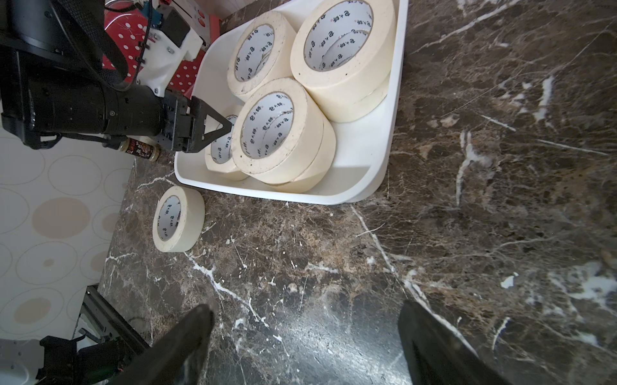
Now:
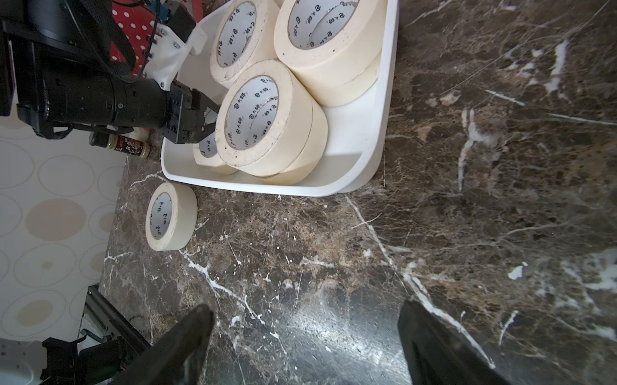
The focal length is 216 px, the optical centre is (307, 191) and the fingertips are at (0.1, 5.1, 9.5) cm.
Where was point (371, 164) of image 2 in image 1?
[378, 177]
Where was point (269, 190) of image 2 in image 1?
[278, 196]
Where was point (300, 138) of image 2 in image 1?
[312, 150]
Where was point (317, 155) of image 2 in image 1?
[325, 166]
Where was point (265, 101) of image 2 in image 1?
[278, 114]
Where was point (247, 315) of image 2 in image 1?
[251, 318]
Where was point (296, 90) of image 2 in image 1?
[310, 107]
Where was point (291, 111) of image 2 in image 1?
[305, 126]
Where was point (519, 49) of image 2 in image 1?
[511, 81]
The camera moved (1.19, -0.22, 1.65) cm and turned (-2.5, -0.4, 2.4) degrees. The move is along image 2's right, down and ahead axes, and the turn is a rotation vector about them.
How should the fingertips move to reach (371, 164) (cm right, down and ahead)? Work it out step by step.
In image 1: (378, 177)
Lens distortion: small
With the camera's turn undone = (378, 177) rotated by (2.5, 0.4, -2.4) degrees = (379, 164)
Parallax in x = 379 - 371 = 8 px, too small to triangulate
Depth by eye ≈ 17.7 cm
Right of the camera ≈ 5.3 cm
Down from the camera ≈ -2.0 cm
From the fingertips = (right, down, depth) - fingertips = (5.3, -2.0, 17.7) - (0.1, 5.1, 9.5) = (5.2, -7.1, 8.2) cm
Between the fingers? no
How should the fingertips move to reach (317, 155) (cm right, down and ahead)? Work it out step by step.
In image 1: (325, 166)
Lens distortion: small
With the camera's turn undone = (325, 166) rotated by (2.5, 0.4, -2.4) degrees = (325, 156)
Parallax in x = 325 - 317 = 8 px, too small to triangulate
Depth by eye ≈ 25.4 cm
Right of the camera ≈ 1.1 cm
Down from the camera ≈ -3.9 cm
From the fingertips = (right, down, depth) - fingertips = (1.1, -3.9, 25.4) - (0.1, 5.1, 9.5) = (1.0, -9.0, 15.9) cm
Between the fingers? no
